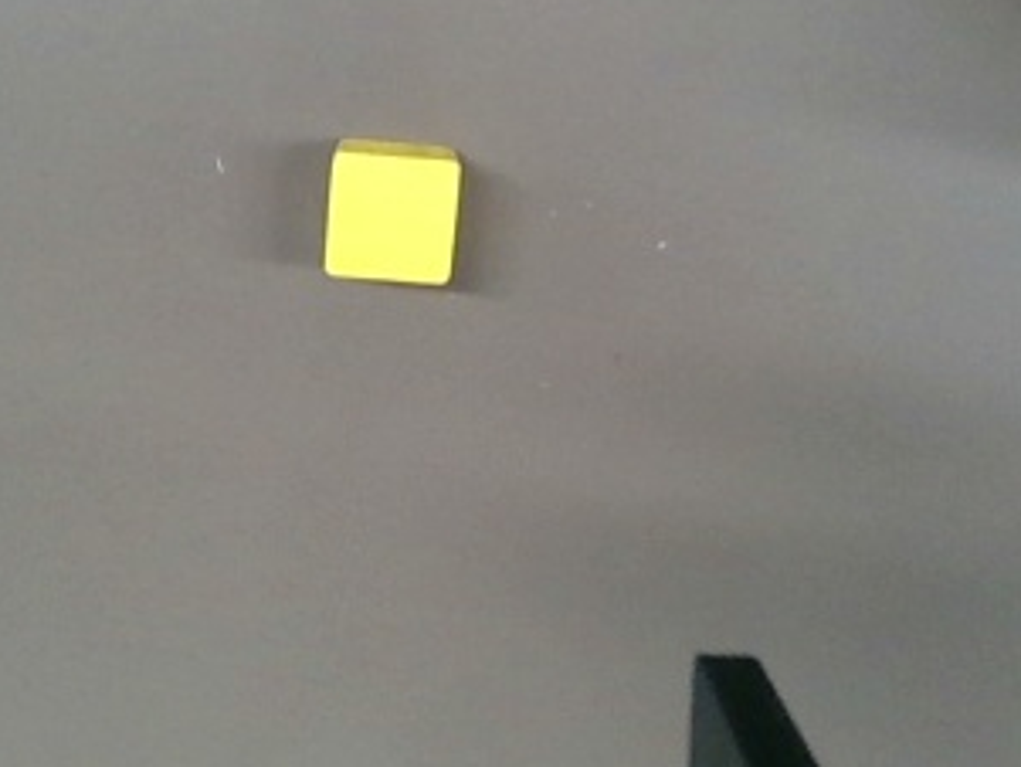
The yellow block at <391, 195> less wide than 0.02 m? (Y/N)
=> N
